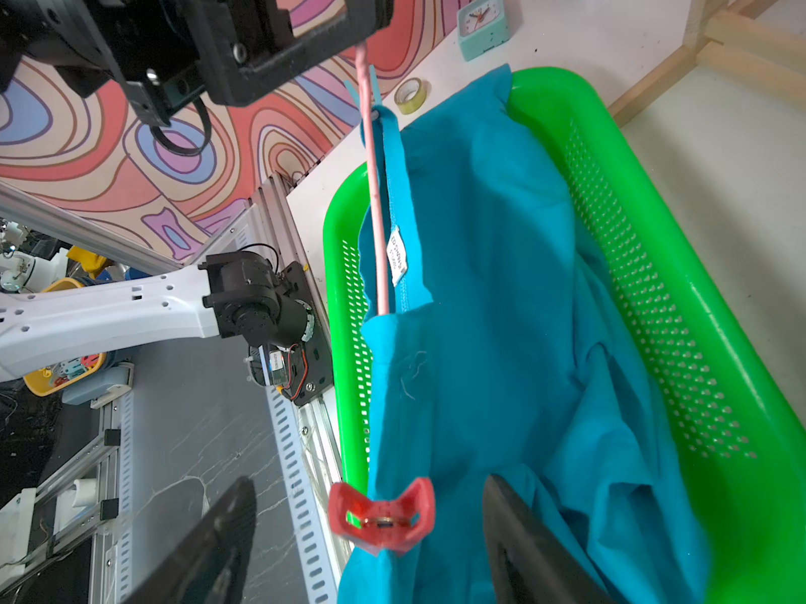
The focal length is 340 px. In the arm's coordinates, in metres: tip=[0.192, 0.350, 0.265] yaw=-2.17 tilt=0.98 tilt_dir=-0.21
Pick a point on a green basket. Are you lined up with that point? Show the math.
Green basket: at (740, 366)
Spot straight below the gripper: (423, 490)
Gap right in the image ≈ 0.131 m
Gap up in the image ≈ 0.053 m
Image right, in the arm's axes = (cos(yaw), sin(yaw)) = (cos(-2.17), sin(-2.17)) = (-0.564, -0.826)
Image up, in the arm's axes = (-sin(yaw), cos(yaw)) = (0.826, -0.564)
Move = gap right · image right + gap up · image up = 0.131 · (-0.564, -0.826) + 0.053 · (0.826, -0.564) = (-0.030, -0.138) m
Target = tip + move = (0.192, 0.350) + (-0.030, -0.138) = (0.162, 0.212) m
Distance to move = √((-0.030)² + (-0.138)²) = 0.141 m
Lined up (within 0.02 m)? 0.141 ≥ 0.02, so no
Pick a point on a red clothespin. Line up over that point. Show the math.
Red clothespin: at (381, 517)
Spot straight below the gripper: (423, 490)
Gap right in the image ≈ -0.016 m
Gap up in the image ≈ -0.009 m
Image right, in the arm's axes = (cos(yaw), sin(yaw)) = (cos(-2.17), sin(-2.17)) = (-0.564, -0.826)
Image up, in the arm's axes = (-sin(yaw), cos(yaw)) = (0.826, -0.564)
Move = gap right · image right + gap up · image up = -0.016 · (-0.564, -0.826) + (-0.009) · (0.826, -0.564) = (0.002, 0.018) m
Target = tip + move = (0.192, 0.350) + (0.002, 0.018) = (0.194, 0.368) m
Distance to move = √(0.002² + 0.018²) = 0.018 m
Lined up before moving (within 0.02 m)? 0.018 < 0.02, so yes
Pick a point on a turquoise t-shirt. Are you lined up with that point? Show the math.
Turquoise t-shirt: at (505, 314)
Spot straight below the gripper: (423, 490)
Gap right in the image ≈ 0.015 m
Gap up in the image ≈ 0.117 m
Image right, in the arm's axes = (cos(yaw), sin(yaw)) = (cos(-2.17), sin(-2.17)) = (-0.564, -0.826)
Image up, in the arm's axes = (-sin(yaw), cos(yaw)) = (0.826, -0.564)
Move = gap right · image right + gap up · image up = 0.015 · (-0.564, -0.826) + 0.117 · (0.826, -0.564) = (0.088, -0.078) m
Target = tip + move = (0.192, 0.350) + (0.088, -0.078) = (0.280, 0.272) m
Distance to move = √(0.088² + (-0.078)²) = 0.118 m
Lined up (within 0.02 m)? 0.118 ≥ 0.02, so no
